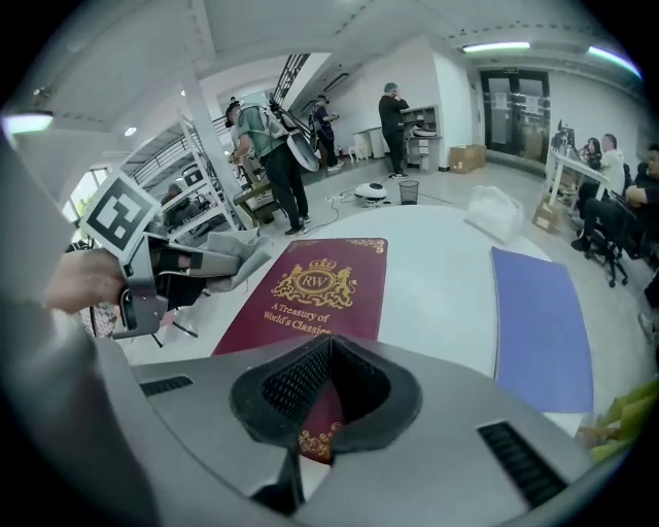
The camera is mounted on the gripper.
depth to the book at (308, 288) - 16.6 centimeters.
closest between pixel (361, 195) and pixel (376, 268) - Pixel (376, 268).
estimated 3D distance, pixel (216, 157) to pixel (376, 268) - 278.6 centimeters.
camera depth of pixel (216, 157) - 175.4 centimeters.
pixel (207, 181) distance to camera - 152.5 centimeters.
